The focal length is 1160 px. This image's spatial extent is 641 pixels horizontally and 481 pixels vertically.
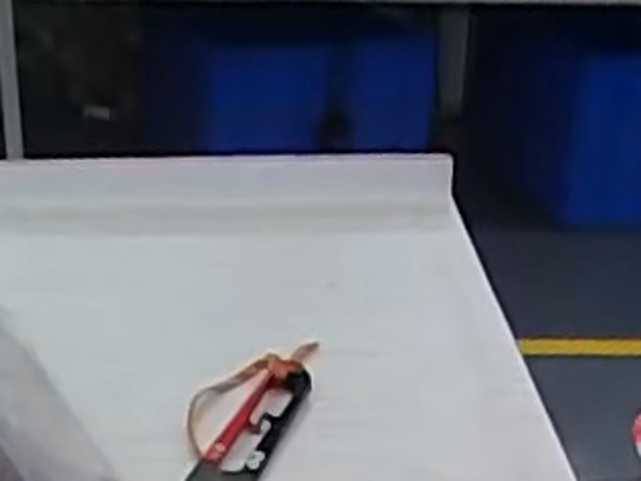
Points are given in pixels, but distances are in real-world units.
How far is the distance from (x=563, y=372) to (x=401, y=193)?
1.801 meters

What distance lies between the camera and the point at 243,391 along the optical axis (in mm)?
457

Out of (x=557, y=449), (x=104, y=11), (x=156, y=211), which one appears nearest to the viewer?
(x=557, y=449)

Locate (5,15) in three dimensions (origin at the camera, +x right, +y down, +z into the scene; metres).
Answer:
(-0.732, -0.521, 2.682)

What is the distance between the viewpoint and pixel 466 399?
463 millimetres

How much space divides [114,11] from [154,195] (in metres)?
2.276

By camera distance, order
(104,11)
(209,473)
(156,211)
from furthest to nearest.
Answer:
(104,11) > (156,211) > (209,473)

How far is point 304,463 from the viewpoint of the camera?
0.416 meters

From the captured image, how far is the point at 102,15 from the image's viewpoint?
2828 mm

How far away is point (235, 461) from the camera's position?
408mm

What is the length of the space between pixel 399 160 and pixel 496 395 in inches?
8.65

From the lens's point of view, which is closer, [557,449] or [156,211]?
[557,449]

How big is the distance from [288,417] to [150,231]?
0.673 feet

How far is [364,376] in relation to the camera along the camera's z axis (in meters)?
0.475

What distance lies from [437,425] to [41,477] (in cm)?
17.0

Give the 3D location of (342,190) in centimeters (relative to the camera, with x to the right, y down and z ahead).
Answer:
(1.2, -2.7, 64.6)

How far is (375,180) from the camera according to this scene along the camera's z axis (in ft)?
2.136

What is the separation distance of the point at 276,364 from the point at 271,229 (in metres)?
0.173

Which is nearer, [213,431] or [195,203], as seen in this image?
[213,431]

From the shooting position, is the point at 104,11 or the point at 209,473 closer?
the point at 209,473

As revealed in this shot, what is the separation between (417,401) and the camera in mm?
463

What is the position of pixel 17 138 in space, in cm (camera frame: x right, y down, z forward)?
(-76.2, -25.6, 288.7)

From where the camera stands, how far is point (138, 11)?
9.412 ft
